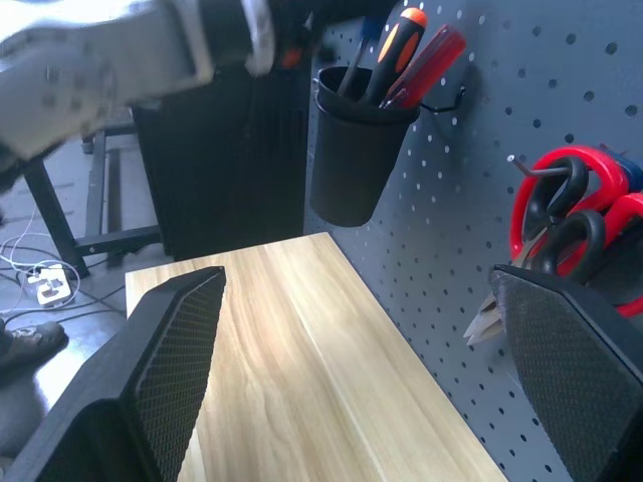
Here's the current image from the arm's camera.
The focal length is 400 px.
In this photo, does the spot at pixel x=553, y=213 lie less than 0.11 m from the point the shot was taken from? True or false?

False.

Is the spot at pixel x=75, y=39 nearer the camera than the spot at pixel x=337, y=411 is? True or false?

True.

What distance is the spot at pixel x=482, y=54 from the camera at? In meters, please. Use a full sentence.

The camera is separated from the spot at pixel x=482, y=54 by 0.28 m.

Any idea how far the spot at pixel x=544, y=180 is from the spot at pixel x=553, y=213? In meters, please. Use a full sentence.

Going straight from the spot at pixel x=544, y=180 to the spot at pixel x=553, y=213 covers 0.02 m.

